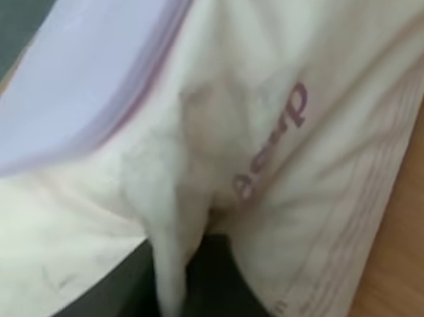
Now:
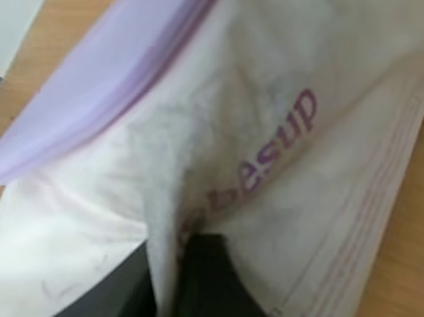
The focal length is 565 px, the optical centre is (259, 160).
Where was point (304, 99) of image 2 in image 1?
moved
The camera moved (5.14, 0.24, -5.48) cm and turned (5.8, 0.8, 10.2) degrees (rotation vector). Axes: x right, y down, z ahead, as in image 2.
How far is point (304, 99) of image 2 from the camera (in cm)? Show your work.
In image 1: it moved, so can't triangulate
Depth by eye ≈ 13.5 cm
